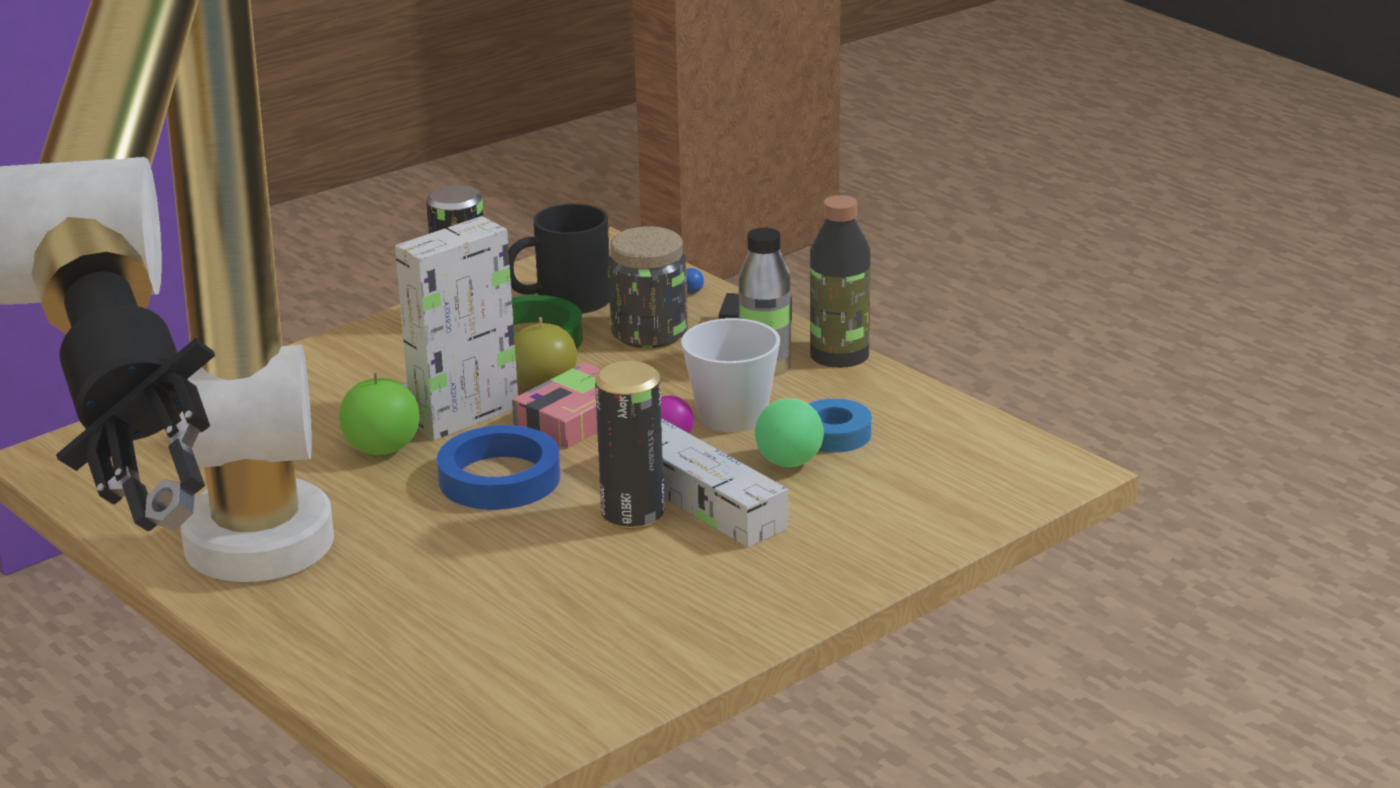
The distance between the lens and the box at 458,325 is 2.14 m.
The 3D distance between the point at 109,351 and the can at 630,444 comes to 0.57 m.
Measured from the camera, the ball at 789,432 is 2.07 m away.
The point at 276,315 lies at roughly 1.93 m from the camera.
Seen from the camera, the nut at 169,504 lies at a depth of 1.46 m.
